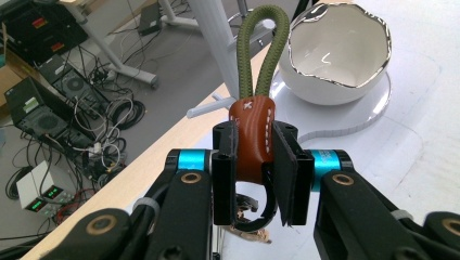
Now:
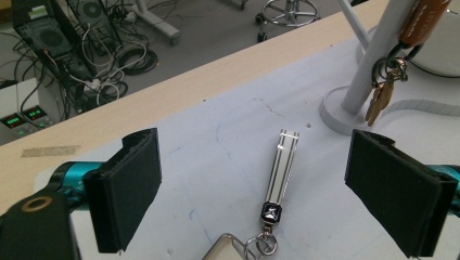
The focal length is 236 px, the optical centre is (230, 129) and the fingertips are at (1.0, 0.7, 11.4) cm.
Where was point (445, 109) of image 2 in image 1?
[335, 133]
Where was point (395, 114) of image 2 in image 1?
[304, 144]
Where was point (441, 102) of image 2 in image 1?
[329, 129]
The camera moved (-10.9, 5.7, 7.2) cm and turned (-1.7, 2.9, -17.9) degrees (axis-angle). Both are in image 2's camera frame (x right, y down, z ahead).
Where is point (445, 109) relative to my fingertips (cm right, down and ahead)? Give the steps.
Match in image 1: (335, 133)
Lens distortion: small
Corrected for the turn = (335, 133) rotated by (1.7, -2.9, 17.9) degrees = (316, 156)
Shift in x = 316 - 445 = -129 px
Pixels from centre = 316 - 230 = 86 px
Depth = (focal length * move right - pixels from centre * move ahead) / shift = (236 * (-10.9) - 86 * 7.2) / (-129) = (-2572.4 - 619.2) / (-129) = -3191.6 / (-129) = 24.7 cm
Right of the camera: about 22.7 cm
Down from the camera: about -2.1 cm
From the fingertips = (right, down, depth) - fingertips = (22.7, -2.1, 24.7) - (1.0, 0.7, 11.4) = (21.7, -2.8, 13.3) cm
Is that point where the fingertips would close? no
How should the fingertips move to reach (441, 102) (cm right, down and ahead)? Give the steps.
Match in image 1: (329, 129)
Lens distortion: small
Corrected for the turn = (329, 129) rotated by (1.7, -2.9, 17.9) degrees = (312, 150)
Shift in x = 312 - 441 = -129 px
Pixels from centre = 312 - 230 = 82 px
Depth = (focal length * move right - pixels from centre * move ahead) / shift = (236 * (-10.9) - 82 * 7.2) / (-129) = (-2572.4 - 590.4) / (-129) = -3162.8 / (-129) = 24.5 cm
Right of the camera: about 22.1 cm
Down from the camera: about -2.9 cm
From the fingertips = (right, down, depth) - fingertips = (22.1, -2.9, 24.5) - (1.0, 0.7, 11.4) = (21.1, -3.6, 13.1) cm
Is that point where the fingertips would close? no
